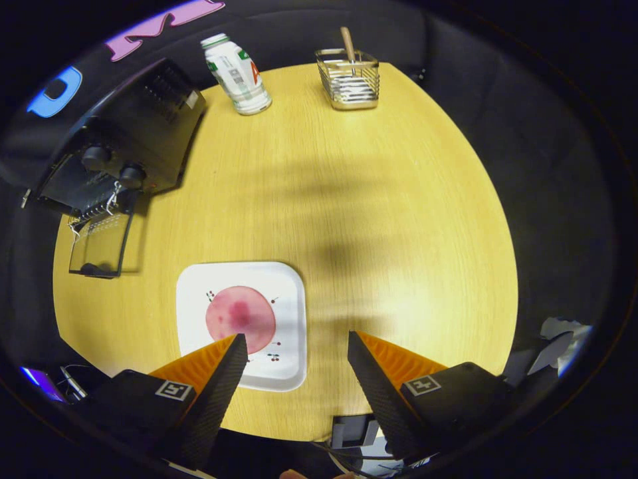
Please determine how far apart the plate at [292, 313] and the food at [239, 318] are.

I get 5.8 cm.

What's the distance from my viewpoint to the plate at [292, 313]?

It's roughly 20.2 cm from the lens.

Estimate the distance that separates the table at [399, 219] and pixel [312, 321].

Around 14.4 cm.

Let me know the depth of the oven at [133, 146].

16.2 cm, roughly.

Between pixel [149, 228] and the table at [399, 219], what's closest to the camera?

The table at [399, 219] is in front.

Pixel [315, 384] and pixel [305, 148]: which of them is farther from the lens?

Pixel [305, 148] sits farther back.

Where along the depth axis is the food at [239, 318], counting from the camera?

I'd estimate 20.3 cm.

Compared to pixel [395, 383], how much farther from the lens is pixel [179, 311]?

Pixel [179, 311] sits 14.2 cm further back.

